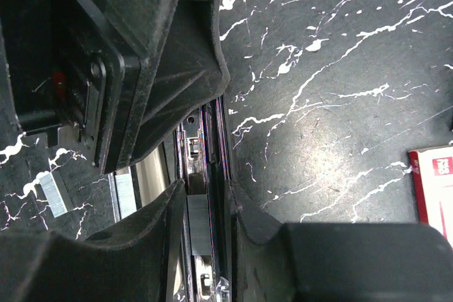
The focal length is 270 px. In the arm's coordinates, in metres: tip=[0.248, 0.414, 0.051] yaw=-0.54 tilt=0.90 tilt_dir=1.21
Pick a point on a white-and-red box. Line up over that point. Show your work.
White-and-red box: pixel (448, 167)
Going straight down, the gripper lands at: (204, 184)
Offset right in the image ~ 0.129 m
Offset up in the image ~ 0.010 m
Image right, in the arm's axes = (cos(yaw), sin(yaw)) = (cos(-0.54), sin(-0.54)) = (0.858, -0.514)
Image up, in the arm's axes = (-sin(yaw), cos(yaw)) = (0.514, 0.858)
Move = offset right * image right + offset up * image up = 0.129 * (0.858, -0.514) + 0.010 * (0.514, 0.858) = (0.116, -0.058) m
Goal = tip + move = (0.248, 0.414) + (0.116, -0.058) = (0.364, 0.356) m
Length of the move = sqrt(0.116**2 + (-0.058)**2) = 0.130 m
Lined up to begin with (within 0.02 m)? 0.130 >= 0.02, so no
